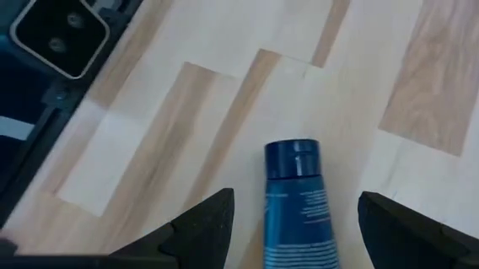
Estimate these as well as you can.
> The gripper needs to line up with the small dark blue tapered tube located at (297, 211); what side-to-side move does that take in m?
0.002 m right
> What's the forward offset of the small dark blue tapered tube located at (297, 211) from the fingertips along the tool axis in m?
0.013 m
> What vertical offset, in the gripper frame, lies between the small dark blue tapered tube located at (297, 211) and the gripper's approach axis in m?
0.014 m down
